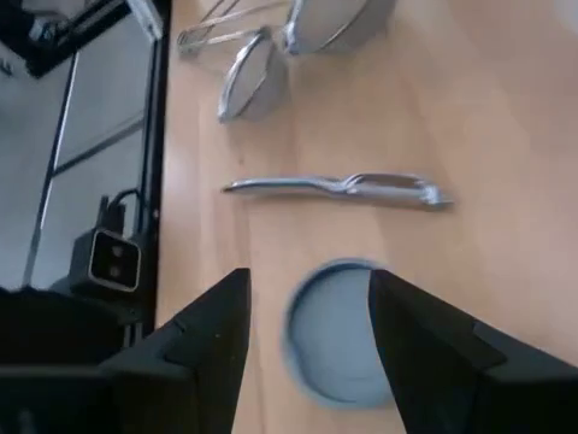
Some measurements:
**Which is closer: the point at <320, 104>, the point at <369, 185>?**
the point at <369, 185>

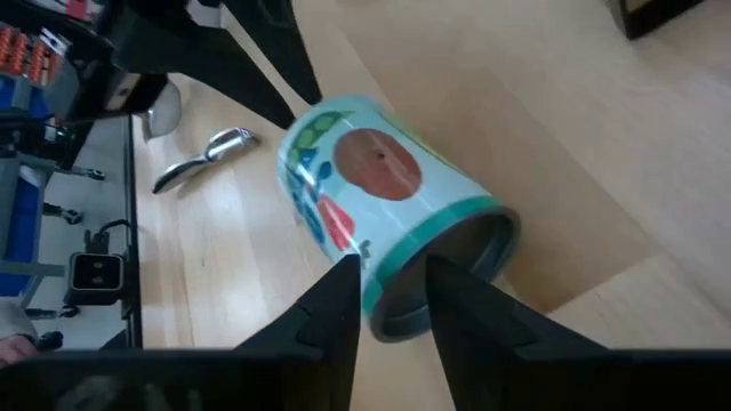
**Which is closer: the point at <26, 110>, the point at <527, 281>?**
the point at <527, 281>

